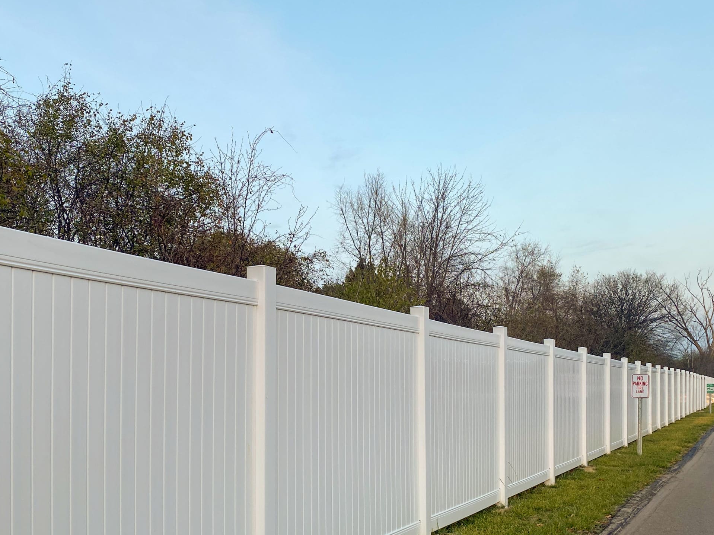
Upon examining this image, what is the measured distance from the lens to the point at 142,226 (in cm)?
1106

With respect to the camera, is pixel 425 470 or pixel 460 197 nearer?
pixel 425 470

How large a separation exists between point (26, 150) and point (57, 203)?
0.90 meters

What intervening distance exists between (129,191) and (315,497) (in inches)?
281

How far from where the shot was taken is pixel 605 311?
5302 cm

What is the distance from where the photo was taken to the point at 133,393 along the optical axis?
12.8 ft

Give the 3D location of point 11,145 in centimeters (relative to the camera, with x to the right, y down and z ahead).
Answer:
(-490, -173, 1008)

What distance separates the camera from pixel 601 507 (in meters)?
9.51

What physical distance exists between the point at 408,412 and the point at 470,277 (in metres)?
16.9

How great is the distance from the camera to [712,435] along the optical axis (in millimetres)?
24513

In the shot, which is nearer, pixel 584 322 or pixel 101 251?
pixel 101 251

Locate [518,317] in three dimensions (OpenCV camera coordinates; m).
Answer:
(7.06, 2.21, 31.59)

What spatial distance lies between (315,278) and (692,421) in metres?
21.7

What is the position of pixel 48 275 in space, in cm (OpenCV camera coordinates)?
(-150, 4, 345)

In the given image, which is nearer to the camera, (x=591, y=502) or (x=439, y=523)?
(x=439, y=523)

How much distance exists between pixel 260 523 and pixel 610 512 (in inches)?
242

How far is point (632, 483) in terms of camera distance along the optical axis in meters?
11.7

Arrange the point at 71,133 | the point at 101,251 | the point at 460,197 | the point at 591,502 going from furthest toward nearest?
the point at 460,197 > the point at 71,133 > the point at 591,502 > the point at 101,251

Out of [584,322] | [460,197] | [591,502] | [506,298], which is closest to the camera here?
[591,502]

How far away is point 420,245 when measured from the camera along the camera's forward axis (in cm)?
2312

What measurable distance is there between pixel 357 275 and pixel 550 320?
63.6ft

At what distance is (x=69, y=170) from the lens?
37.0 ft

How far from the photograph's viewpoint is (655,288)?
56.6m
